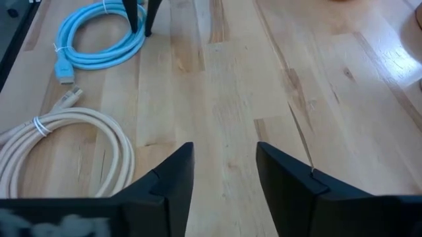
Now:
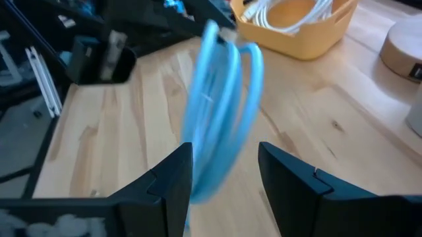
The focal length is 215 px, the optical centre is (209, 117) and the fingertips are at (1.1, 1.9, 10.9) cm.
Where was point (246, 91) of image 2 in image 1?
[262, 20]
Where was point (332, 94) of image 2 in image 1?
[352, 41]
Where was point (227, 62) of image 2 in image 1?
out of view
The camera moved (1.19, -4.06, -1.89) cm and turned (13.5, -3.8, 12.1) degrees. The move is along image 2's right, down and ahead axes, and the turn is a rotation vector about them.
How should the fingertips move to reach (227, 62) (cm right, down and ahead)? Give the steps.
Same point in image 1: out of view, so can't triangulate
Estimated depth ~ 12.3 cm
Right of the camera = (x - centre x) * depth / focal length = (227 - 209) * 12.3 / 215 = 1.0 cm
Down from the camera = (y - centre y) * depth / focal length = (62 - 117) * 12.3 / 215 = -3.1 cm
From the fingertips = (right, down, depth) - fingertips = (1.0, -3.1, 12.3) - (1.1, 1.9, 10.9) = (-0.1, -5.0, 1.4) cm
Between the fingers? no
